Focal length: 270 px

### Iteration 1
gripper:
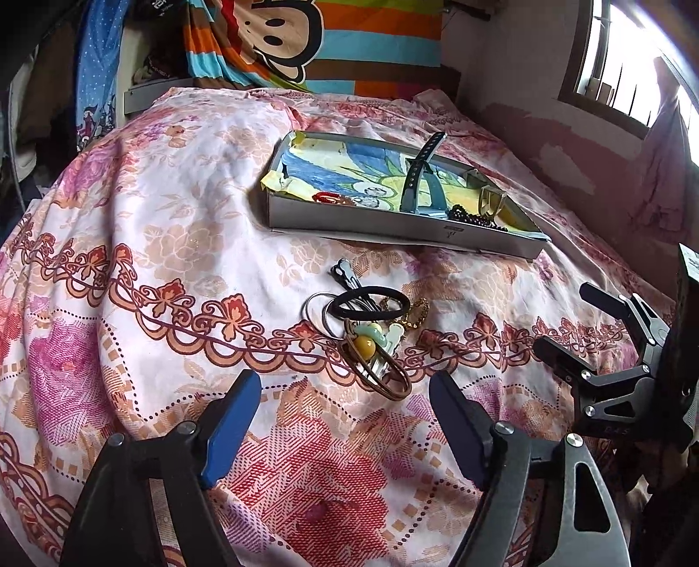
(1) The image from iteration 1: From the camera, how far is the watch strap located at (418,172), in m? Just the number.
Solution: 0.234
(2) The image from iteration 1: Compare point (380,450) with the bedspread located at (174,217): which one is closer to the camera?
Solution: point (380,450)

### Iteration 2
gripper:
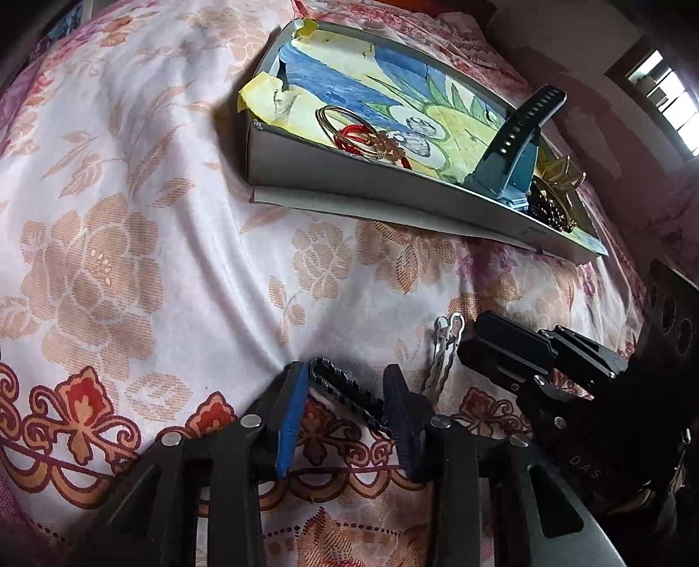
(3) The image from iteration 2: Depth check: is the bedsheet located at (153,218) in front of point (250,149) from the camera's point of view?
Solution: yes
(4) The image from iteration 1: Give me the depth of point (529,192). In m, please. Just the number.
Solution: 0.622
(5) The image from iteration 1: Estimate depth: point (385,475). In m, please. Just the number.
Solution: 0.115
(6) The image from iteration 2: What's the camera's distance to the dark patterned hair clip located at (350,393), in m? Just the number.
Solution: 0.111
